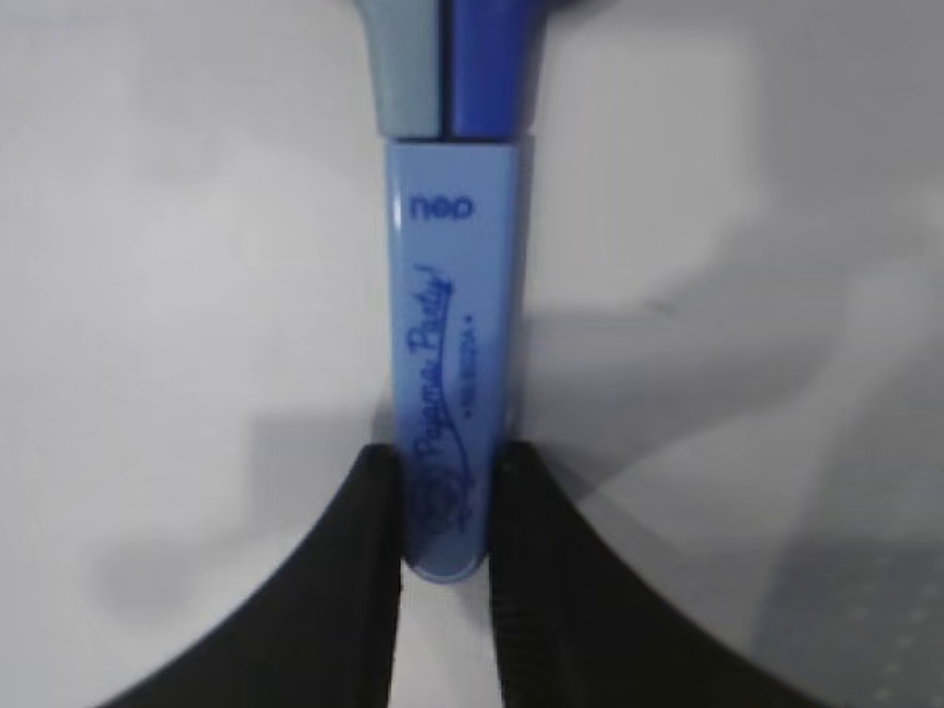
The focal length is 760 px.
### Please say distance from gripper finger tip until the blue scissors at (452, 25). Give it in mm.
66 mm.

